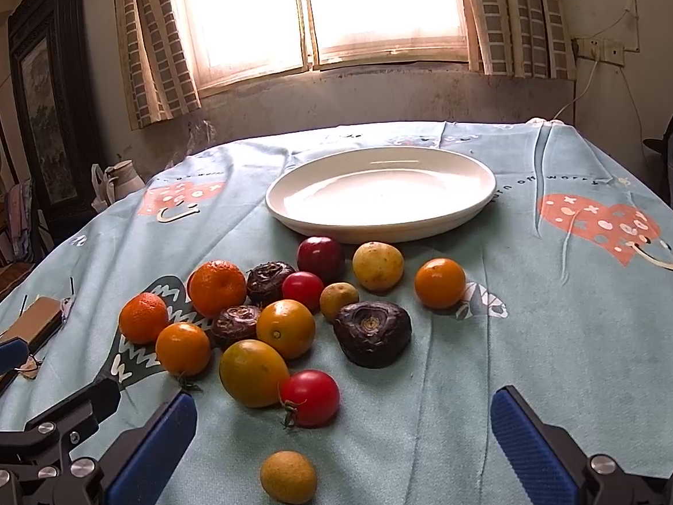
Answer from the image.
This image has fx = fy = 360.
> Check whether the width of the red tomato at (309, 396) is under 3 in. (yes/no)
Yes
> From the camera, how far is the white plate at (395, 195)? A rough figure will do.
16 in
> Identify whichever of the small yellow fruit at (338, 294) and the red tomato at (309, 396) lies farther from the camera.
The small yellow fruit
